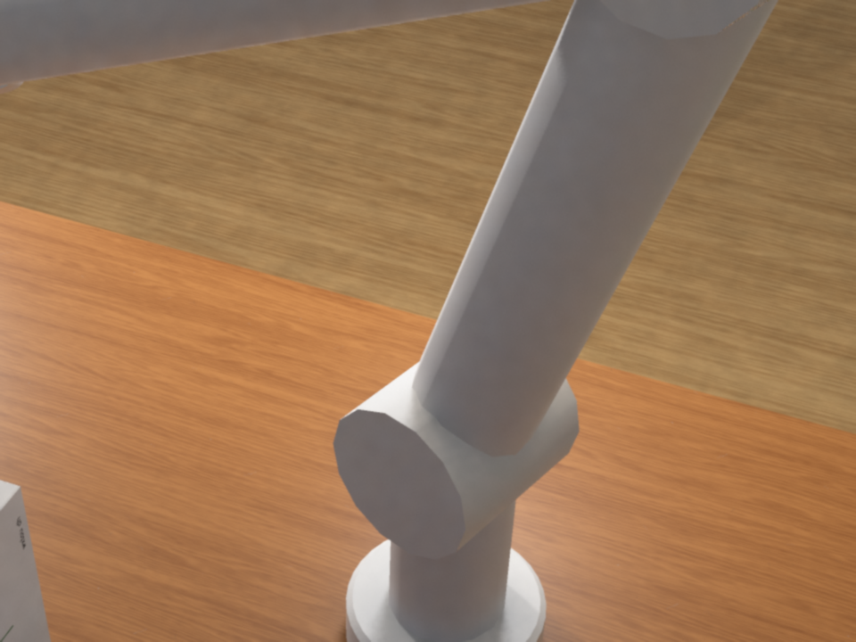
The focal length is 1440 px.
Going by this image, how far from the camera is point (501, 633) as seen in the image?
0.895m

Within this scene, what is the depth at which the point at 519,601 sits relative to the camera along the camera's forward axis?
0.916m

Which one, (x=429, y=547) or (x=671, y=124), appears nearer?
(x=671, y=124)

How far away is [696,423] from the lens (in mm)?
1105

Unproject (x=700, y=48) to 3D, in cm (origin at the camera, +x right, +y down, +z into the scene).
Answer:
(10.7, -10.7, 56.6)

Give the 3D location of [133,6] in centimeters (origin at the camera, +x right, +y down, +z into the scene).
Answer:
(-13.5, -14.4, 65.9)

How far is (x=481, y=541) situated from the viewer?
0.836m

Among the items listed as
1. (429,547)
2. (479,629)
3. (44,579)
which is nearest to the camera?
(429,547)

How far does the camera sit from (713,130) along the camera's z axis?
10.302 ft

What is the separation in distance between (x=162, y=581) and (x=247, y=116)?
2.247m

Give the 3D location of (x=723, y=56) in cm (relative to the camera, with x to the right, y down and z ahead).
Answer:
(11.8, -10.5, 57.5)

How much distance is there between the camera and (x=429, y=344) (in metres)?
0.771

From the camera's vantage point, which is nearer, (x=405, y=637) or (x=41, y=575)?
(x=405, y=637)

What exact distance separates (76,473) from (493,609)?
0.337 m

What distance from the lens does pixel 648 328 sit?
2590mm

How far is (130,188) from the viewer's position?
287.9 cm

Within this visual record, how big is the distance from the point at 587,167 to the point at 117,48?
0.234 meters

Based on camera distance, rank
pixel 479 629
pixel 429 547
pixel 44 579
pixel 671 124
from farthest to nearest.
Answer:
pixel 44 579, pixel 479 629, pixel 429 547, pixel 671 124

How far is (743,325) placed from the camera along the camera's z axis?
260.7 cm

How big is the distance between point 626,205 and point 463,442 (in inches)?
7.58

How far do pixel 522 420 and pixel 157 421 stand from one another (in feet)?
1.349

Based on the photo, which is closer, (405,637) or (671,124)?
(671,124)

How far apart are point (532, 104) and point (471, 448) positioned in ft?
0.696
